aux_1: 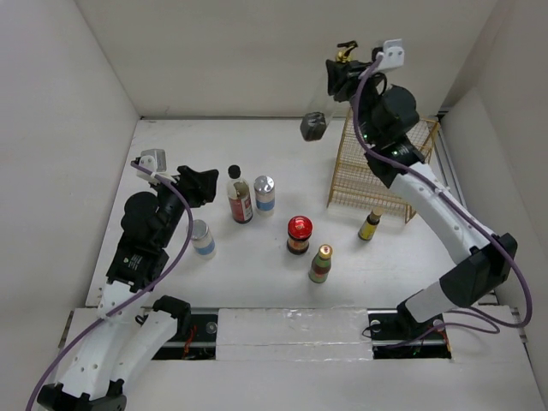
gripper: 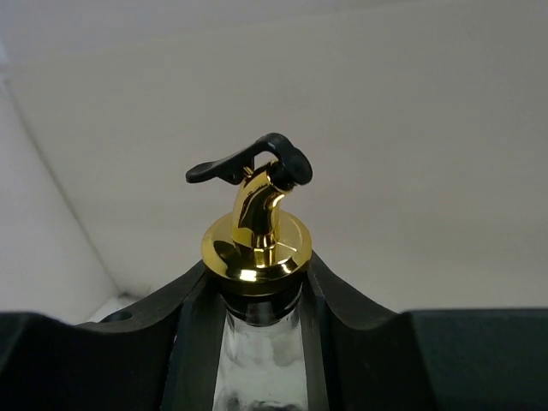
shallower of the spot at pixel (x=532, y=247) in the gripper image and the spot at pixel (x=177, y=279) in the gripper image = spot at pixel (x=177, y=279) in the gripper image
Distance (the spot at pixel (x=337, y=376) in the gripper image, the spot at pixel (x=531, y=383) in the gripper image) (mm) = 33
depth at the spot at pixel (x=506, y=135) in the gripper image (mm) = 384
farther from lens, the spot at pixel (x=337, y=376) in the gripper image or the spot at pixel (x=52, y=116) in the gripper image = spot at pixel (x=52, y=116) in the gripper image
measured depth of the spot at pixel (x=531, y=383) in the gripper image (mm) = 30
